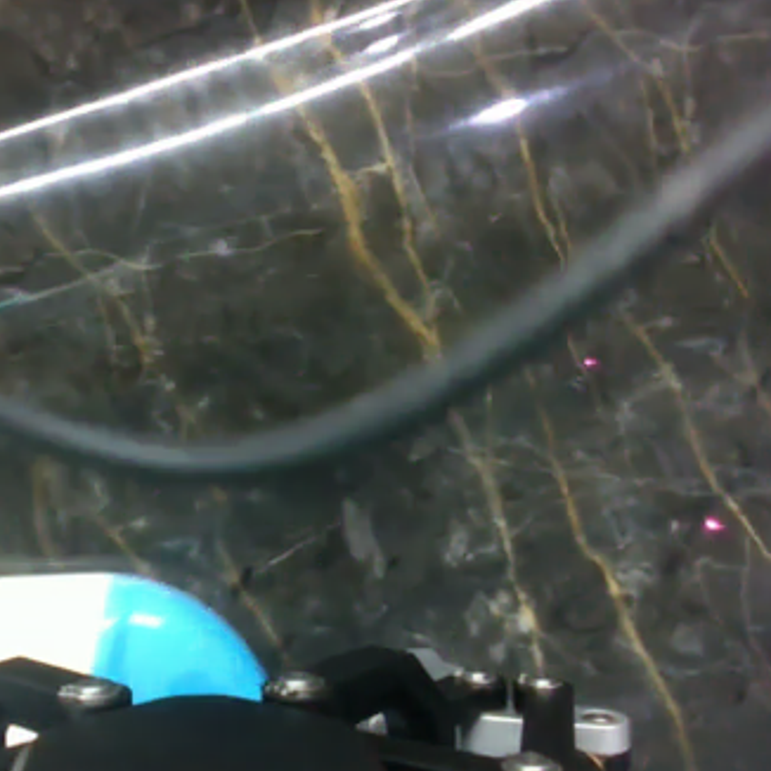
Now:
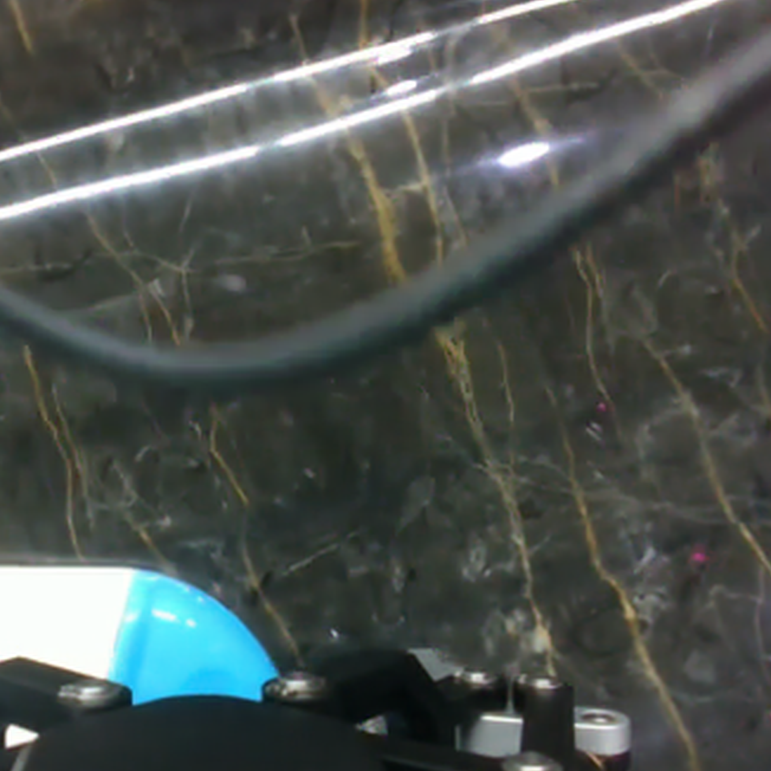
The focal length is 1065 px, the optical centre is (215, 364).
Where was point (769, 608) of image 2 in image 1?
[756, 578]
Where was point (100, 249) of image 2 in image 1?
[51, 249]
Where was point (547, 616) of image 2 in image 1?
[531, 596]
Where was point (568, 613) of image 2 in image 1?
[553, 593]
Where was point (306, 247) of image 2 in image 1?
[267, 236]
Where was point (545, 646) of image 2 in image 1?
[530, 626]
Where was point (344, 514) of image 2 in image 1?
[319, 507]
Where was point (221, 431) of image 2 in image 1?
[189, 430]
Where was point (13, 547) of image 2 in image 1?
out of view
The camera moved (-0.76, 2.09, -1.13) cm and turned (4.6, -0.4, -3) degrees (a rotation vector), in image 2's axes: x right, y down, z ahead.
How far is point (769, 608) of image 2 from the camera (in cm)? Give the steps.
Same point in image 1: (756, 578)
Lens distortion: small
With the camera's turn undone = (756, 578) rotated by (-4.6, 0.4, 3) degrees = (762, 699)
Parallax in y = 699 - 608 = 91 px
Pixels from centre = 699 - 364 = 335 px
Depth = (focal length × move down - pixels from centre × move ahead) / parallax = (1065 × 2.09 - 335 × (-1.13)) / 91 = (2225.85 - (-378.55)) / 91 = 2604.4 / 91 = 28.6 cm
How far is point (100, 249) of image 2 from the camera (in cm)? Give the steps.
Same point in image 1: (51, 249)
Lens distortion: small
With the camera's turn undone = (51, 249) rotated by (-4.6, 0.4, 3) degrees = (63, 327)
Parallax in y = 327 - 249 = 78 px
Pixels from centre = 327 - 364 = -37 px
Depth = (focal length × move down - pixels from centre × move ahead) / parallax = (1065 × 2.09 - (-37) × (-1.13)) / 78 = (2225.85 - 41.81) / 78 = 2184.04 / 78 = 28.0 cm
